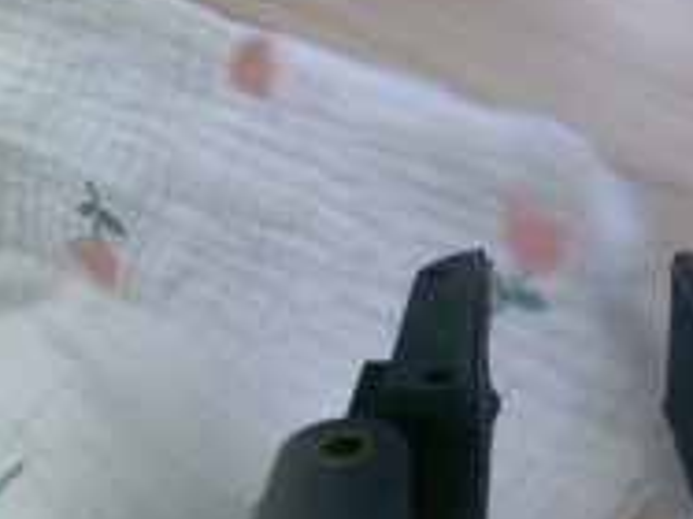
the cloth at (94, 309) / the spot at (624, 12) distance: 18.1 cm
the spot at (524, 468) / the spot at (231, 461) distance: 6.8 cm
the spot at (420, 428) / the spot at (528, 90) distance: 18.6 cm
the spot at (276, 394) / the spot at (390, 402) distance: 12.9 cm
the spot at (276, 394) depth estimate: 20.1 cm
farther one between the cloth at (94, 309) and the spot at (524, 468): the cloth at (94, 309)
